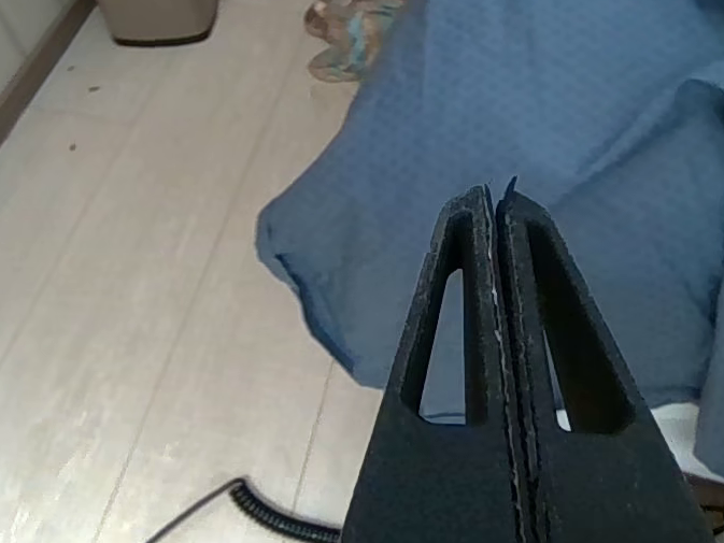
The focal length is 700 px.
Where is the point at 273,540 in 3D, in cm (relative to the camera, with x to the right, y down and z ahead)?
(-11.5, 35.9, 97.1)

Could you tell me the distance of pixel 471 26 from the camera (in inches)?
13.16

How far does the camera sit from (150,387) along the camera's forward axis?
1100mm

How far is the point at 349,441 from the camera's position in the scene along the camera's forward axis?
3.368 ft

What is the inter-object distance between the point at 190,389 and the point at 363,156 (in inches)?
32.01

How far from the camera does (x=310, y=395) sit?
107.1 cm

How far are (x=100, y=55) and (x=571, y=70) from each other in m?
1.336

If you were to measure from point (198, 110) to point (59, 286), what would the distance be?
417mm

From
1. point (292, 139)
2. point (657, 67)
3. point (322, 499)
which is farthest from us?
point (292, 139)

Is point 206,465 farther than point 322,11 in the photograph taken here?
No

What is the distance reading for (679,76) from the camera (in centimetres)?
30.8

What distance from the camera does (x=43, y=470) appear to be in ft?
3.443

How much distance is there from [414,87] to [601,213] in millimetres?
107

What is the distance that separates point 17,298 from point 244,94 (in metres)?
0.543

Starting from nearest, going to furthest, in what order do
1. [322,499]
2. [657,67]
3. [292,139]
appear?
[657,67]
[322,499]
[292,139]

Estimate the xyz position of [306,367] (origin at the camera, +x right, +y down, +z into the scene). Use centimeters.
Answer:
(-8.3, 14.5, 109.4)

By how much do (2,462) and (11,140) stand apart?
603 millimetres

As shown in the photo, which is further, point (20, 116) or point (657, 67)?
point (20, 116)

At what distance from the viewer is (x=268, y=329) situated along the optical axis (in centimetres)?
113.5

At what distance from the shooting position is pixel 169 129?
4.427ft

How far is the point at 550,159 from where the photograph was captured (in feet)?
1.017

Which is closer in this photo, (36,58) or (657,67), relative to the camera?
(657,67)

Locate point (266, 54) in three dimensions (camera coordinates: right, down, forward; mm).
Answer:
(-193, -443, 1432)
